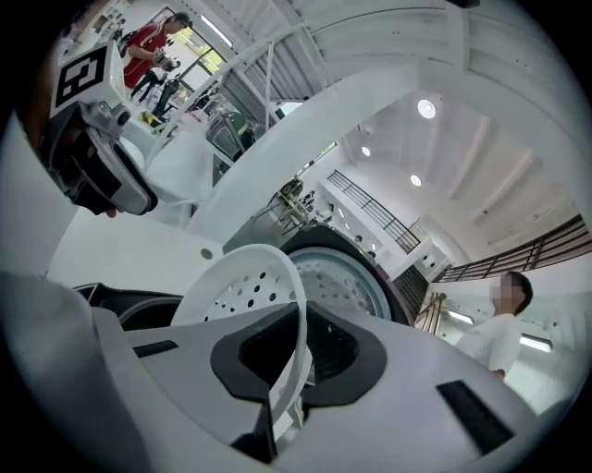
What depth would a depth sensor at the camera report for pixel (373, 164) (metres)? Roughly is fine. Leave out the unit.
6.0
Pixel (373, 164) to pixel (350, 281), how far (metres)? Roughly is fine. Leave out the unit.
7.6
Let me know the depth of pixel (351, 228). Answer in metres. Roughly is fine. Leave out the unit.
5.9
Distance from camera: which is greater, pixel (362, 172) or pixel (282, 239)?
pixel (362, 172)
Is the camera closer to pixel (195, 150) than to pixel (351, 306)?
no
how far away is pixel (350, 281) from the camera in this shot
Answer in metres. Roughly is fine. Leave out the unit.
0.2
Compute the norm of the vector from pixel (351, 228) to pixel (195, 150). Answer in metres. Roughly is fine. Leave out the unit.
5.8
